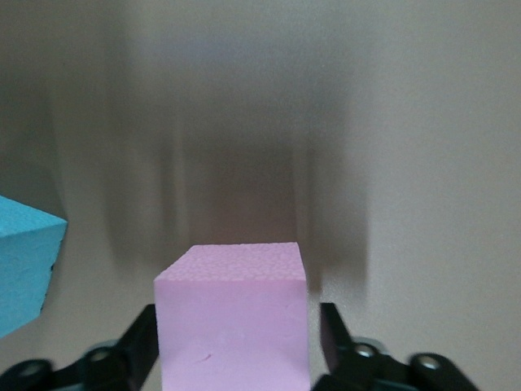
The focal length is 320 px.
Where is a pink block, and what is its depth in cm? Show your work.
Position in the image: (232, 301)
Edges: (158, 320), (306, 316)
Span in pixels = √((306 - 158)² + (320 - 316)²) = 148 px
Physical span ≈ 5.6 cm
Distance from the camera = focal length · physical span / span in pixels = 320 · 5.6 / 148 = 12.1 cm
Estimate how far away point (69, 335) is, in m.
0.185
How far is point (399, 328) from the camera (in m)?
0.173
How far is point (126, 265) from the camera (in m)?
0.180
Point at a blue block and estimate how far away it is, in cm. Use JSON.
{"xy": [31, 232], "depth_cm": 15.8}
